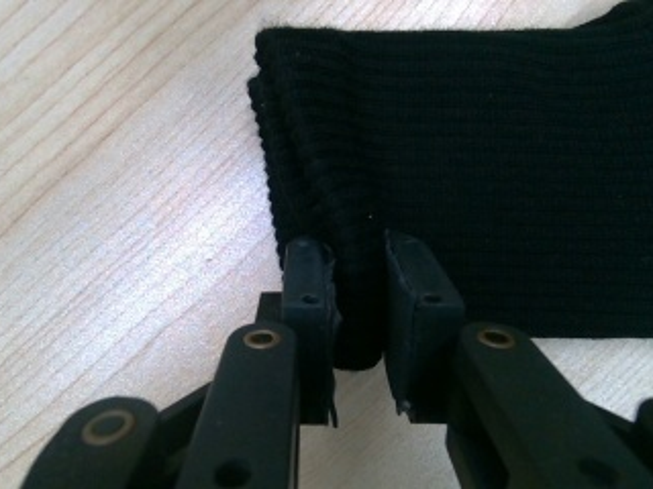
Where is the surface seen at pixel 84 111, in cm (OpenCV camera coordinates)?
(-6.6, -3.6, 11.7)

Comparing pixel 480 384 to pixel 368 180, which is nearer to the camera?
pixel 480 384

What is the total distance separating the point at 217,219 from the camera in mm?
116

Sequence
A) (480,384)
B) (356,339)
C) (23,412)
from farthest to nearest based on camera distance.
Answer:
(23,412) > (356,339) > (480,384)

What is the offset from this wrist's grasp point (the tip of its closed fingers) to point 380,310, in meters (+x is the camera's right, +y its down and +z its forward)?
(0.006, 0.006, -0.020)

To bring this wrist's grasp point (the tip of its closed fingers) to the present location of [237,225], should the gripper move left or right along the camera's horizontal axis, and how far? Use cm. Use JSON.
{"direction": "left", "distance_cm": 2.8}

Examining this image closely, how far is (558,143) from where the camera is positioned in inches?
3.83

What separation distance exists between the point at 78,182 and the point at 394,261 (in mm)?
88

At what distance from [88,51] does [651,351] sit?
0.555 feet

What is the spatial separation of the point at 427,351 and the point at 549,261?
40 mm

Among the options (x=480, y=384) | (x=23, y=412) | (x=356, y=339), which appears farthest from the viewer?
(x=23, y=412)

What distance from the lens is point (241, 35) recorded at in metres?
0.118

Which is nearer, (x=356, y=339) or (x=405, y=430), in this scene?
(x=356, y=339)

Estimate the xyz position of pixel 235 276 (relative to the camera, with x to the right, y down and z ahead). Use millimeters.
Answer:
(-24, 8, 116)

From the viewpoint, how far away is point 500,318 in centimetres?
9.7

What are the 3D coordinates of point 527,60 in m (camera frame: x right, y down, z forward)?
(0.044, -0.040, 0.098)

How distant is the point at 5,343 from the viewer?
115 mm

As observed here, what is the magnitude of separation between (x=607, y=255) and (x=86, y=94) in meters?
0.134

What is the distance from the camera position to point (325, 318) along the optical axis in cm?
7.4

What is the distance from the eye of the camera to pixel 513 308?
0.097m

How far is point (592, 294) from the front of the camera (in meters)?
0.097

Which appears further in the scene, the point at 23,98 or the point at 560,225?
the point at 23,98

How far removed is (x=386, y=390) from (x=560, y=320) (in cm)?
4.4

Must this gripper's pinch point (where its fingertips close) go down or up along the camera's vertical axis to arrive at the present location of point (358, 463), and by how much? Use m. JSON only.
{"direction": "down", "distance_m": 0.049}

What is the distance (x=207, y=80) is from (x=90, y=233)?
2.04 inches

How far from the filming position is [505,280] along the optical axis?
97 millimetres

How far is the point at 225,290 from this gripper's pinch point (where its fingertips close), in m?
0.032
